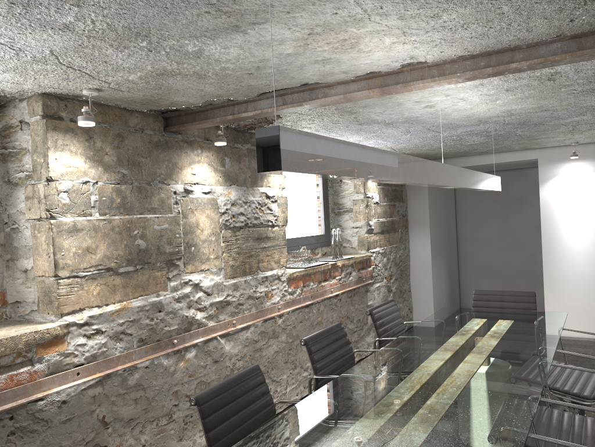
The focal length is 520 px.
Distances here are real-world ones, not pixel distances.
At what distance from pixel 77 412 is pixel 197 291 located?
1.00 m

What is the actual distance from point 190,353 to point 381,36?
85.7 inches

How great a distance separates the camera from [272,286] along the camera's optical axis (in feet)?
12.9

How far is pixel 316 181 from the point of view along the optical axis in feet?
17.9

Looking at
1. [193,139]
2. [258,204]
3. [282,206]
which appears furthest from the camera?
[282,206]

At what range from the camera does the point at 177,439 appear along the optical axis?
3025mm

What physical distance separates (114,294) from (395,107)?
6.42 feet

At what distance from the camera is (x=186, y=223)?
317cm

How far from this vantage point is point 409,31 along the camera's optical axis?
1.83 metres

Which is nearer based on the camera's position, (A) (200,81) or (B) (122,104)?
(A) (200,81)

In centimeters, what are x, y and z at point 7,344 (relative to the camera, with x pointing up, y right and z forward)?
(-51, -122, 218)

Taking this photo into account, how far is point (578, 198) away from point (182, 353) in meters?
4.75

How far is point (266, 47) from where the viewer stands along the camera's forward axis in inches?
76.1

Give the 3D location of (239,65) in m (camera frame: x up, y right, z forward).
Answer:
(0.65, -0.24, 2.14)

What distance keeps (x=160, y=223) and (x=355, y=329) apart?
280 centimetres

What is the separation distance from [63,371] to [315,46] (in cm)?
185

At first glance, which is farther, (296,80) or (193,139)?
(193,139)

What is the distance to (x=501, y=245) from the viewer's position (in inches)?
293

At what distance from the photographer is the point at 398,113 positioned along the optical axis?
132 inches

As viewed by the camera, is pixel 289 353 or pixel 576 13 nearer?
pixel 576 13

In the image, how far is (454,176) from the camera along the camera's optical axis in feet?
9.02

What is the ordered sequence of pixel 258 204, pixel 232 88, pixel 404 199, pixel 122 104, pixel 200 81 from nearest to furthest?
1. pixel 200 81
2. pixel 232 88
3. pixel 122 104
4. pixel 258 204
5. pixel 404 199

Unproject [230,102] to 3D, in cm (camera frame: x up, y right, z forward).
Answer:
(66, -36, 281)
